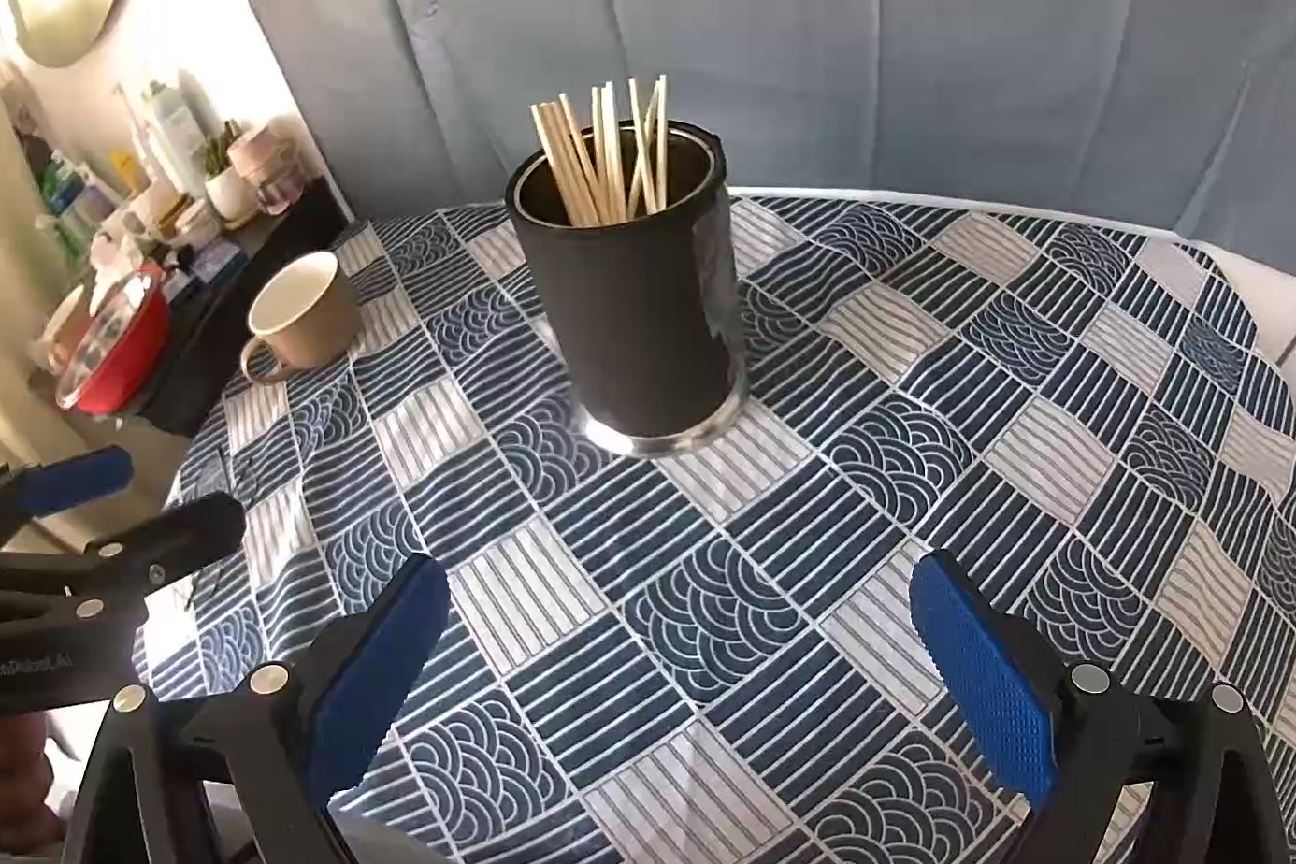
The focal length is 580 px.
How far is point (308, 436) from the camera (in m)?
0.393
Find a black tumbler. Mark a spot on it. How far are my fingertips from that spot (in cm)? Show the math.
Where the fingertips would meet: at (676, 554), depth ≈ 12.9 cm
Black tumbler: at (639, 299), depth ≈ 25.7 cm
Forward = object depth - fingertip depth = 25.7 - 12.9 = 12.8 cm
Right of the fingertips ≈ -1.6 cm
Down from the fingertips ≈ -8.0 cm
Total distance = sqrt(forward^2 + right^2 + down^2) = sqrt(12.8^2 + (-1.6)^2 + (-8.0)^2) = 15.2 cm
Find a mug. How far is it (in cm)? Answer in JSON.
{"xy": [307, 317], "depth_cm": 39.0}
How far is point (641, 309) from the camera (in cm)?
26.2
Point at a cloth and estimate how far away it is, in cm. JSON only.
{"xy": [681, 713], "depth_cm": 25.0}
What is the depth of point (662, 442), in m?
0.341
